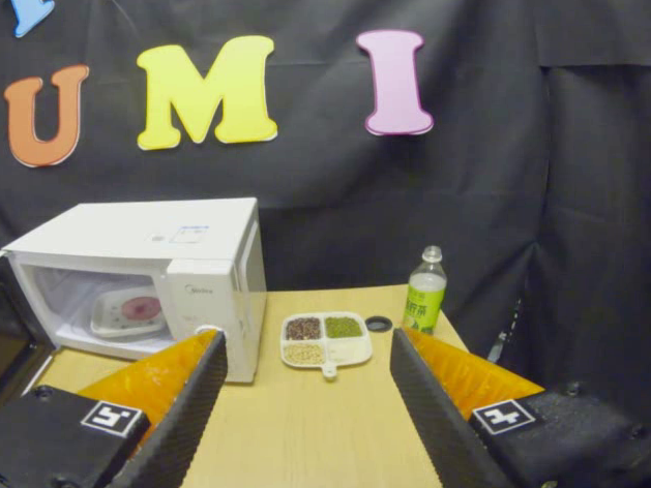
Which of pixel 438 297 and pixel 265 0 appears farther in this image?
pixel 265 0

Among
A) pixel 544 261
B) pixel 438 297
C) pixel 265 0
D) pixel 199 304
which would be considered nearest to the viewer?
pixel 199 304

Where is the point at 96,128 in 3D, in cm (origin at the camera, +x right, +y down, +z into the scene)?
(-56.2, -30.8, 62.0)

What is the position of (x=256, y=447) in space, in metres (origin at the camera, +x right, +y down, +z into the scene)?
(-0.082, 0.312, 0.352)

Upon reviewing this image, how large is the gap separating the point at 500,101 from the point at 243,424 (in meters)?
0.95

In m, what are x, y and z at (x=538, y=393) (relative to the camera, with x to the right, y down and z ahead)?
(0.068, 0.056, 0.077)

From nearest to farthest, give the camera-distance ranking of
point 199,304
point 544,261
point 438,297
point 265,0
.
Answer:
point 199,304 < point 438,297 < point 265,0 < point 544,261

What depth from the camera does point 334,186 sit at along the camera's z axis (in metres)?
0.78

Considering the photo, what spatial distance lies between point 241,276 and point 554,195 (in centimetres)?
81.5

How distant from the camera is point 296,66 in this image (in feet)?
2.21

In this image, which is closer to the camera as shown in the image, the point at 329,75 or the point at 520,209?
the point at 329,75

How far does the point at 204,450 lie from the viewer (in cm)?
33.5

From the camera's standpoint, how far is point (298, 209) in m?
0.79

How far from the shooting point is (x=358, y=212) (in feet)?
2.64

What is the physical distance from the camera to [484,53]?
646 mm

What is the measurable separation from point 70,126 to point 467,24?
42.10 inches

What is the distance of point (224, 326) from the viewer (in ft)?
1.32

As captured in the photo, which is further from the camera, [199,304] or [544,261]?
[544,261]

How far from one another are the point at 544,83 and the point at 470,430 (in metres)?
0.97

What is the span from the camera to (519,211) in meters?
0.81

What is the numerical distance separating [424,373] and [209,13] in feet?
2.99

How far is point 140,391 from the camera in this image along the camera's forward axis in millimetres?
87

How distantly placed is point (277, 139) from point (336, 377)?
59.4cm
